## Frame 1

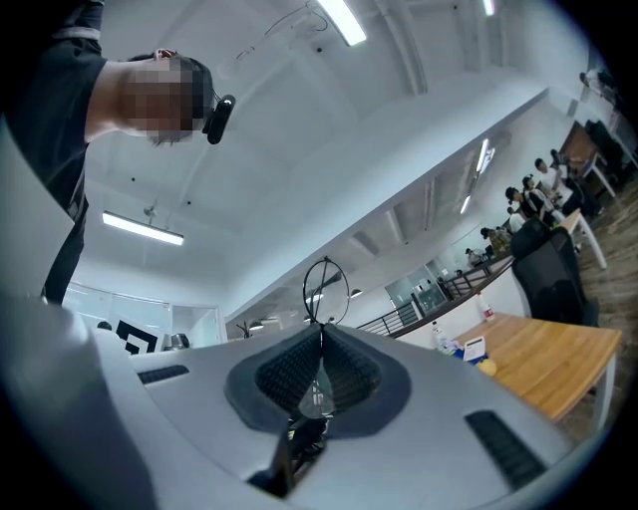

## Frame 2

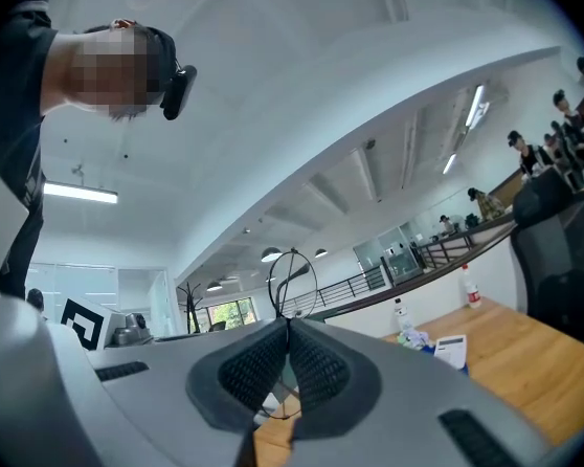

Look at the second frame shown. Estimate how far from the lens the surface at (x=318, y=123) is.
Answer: around 1.27 m
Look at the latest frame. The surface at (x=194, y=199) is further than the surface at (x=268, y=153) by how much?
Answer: around 0.91 m
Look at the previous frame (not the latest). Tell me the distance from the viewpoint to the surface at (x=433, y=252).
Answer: around 4.96 m
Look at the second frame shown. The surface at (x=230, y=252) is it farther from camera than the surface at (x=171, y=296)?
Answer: yes
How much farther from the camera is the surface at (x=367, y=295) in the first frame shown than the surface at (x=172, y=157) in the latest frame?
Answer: 4.21 m
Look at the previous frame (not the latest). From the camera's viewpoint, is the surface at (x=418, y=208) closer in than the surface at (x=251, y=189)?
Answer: no
